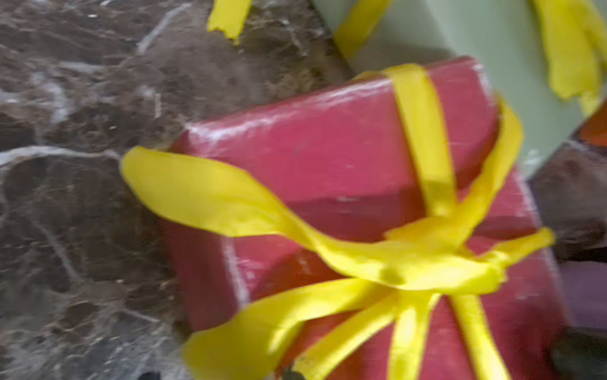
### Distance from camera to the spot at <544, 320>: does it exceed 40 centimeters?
No

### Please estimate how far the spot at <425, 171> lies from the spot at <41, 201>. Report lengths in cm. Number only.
15.8

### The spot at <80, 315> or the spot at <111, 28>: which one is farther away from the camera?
spot at <111, 28>

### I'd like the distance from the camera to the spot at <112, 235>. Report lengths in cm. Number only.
15.6

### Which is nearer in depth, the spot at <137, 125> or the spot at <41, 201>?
spot at <41, 201>

